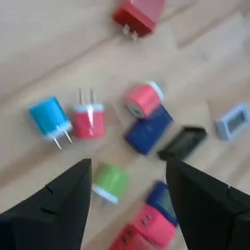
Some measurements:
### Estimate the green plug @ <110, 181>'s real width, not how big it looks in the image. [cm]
about 3.6cm

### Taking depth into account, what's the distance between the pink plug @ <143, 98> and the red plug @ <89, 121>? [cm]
about 7.0cm

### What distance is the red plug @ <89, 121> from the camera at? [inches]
about 8.7in

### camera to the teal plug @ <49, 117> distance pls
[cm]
about 20.3cm

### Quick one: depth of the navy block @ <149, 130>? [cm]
about 26.7cm

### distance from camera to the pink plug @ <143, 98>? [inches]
about 9.9in

